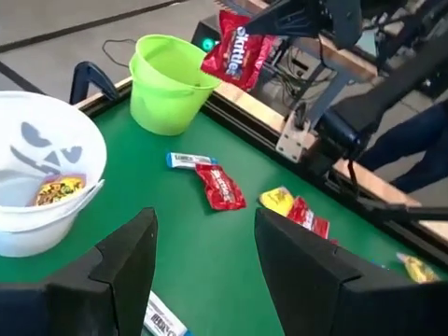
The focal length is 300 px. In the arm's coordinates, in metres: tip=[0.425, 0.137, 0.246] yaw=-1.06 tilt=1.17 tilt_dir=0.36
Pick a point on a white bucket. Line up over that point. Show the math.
White bucket: pixel (8, 131)
Where the gripper would land: below the picture
Error right in the picture: about -0.155 m
Error up in the picture: about 0.200 m
Picture right, in the arm's axes = (cos(yaw), sin(yaw)) = (cos(-1.06), sin(-1.06)) = (0.489, -0.872)
Picture up, in the arm's axes = (-sin(yaw), cos(yaw)) = (0.872, 0.489)
Move = error right * picture right + error up * picture up = -0.155 * (0.489, -0.872) + 0.200 * (0.872, 0.489) = (0.099, 0.233) m
Goal = tip + move = (0.425, 0.137) + (0.099, 0.233) = (0.524, 0.370) m
Length of the move = sqrt(0.099^2 + 0.233^2) = 0.253 m
Lined up before the move (within 0.02 m)? 0.253 >= 0.02, so no
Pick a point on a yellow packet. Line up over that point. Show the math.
Yellow packet: pixel (276, 199)
Where the gripper would land: below the picture
Error right in the picture: about 0.242 m
Error up in the picture: about 0.272 m
Picture right, in the arm's axes = (cos(yaw), sin(yaw)) = (cos(-1.06), sin(-1.06)) = (0.489, -0.872)
Picture up, in the arm's axes = (-sin(yaw), cos(yaw)) = (0.872, 0.489)
Move = error right * picture right + error up * picture up = 0.242 * (0.489, -0.872) + 0.272 * (0.872, 0.489) = (0.356, -0.078) m
Goal = tip + move = (0.425, 0.137) + (0.356, -0.078) = (0.781, 0.059) m
Length of the move = sqrt(0.356^2 + (-0.078)^2) = 0.364 m
Lined up before the move (within 0.02 m)? 0.364 >= 0.02, so no
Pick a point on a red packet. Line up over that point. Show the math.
Red packet: pixel (222, 190)
Where the gripper would land: below the picture
Error right in the picture: about 0.135 m
Error up in the picture: about 0.253 m
Picture right, in the arm's axes = (cos(yaw), sin(yaw)) = (cos(-1.06), sin(-1.06)) = (0.489, -0.872)
Picture up, in the arm's axes = (-sin(yaw), cos(yaw)) = (0.872, 0.489)
Move = error right * picture right + error up * picture up = 0.135 * (0.489, -0.872) + 0.253 * (0.872, 0.489) = (0.287, 0.006) m
Goal = tip + move = (0.425, 0.137) + (0.287, 0.006) = (0.712, 0.143) m
Length of the move = sqrt(0.287^2 + 0.006^2) = 0.287 m
Lined up before the move (within 0.02 m)? 0.287 >= 0.02, so no
